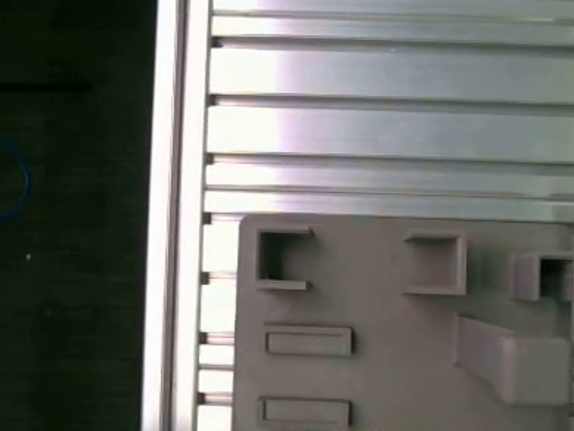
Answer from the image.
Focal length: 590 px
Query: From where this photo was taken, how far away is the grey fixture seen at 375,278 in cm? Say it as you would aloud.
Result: thirty-eight centimetres
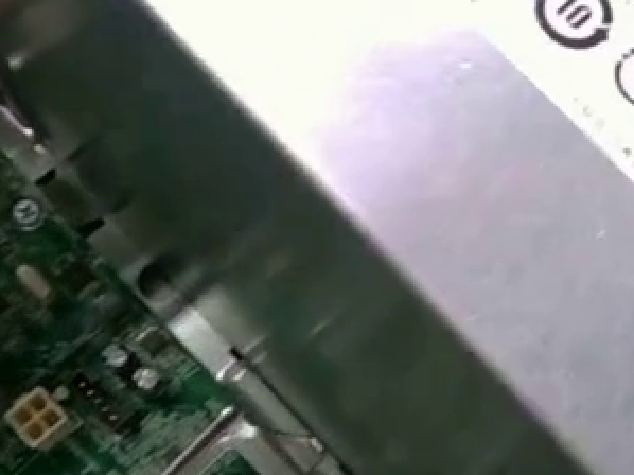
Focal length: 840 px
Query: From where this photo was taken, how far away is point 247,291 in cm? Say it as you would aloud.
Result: thirteen centimetres
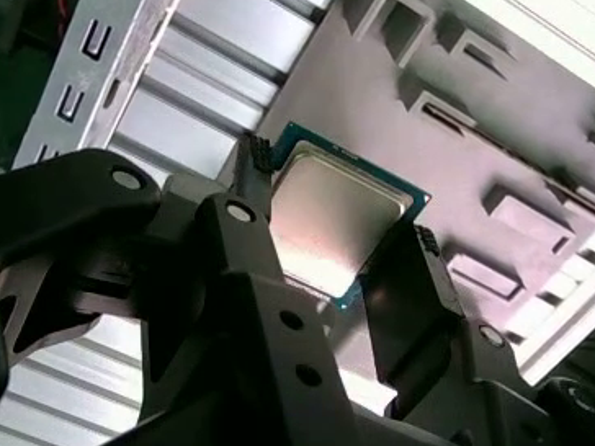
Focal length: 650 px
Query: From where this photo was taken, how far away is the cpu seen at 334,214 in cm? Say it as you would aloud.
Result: fifteen centimetres
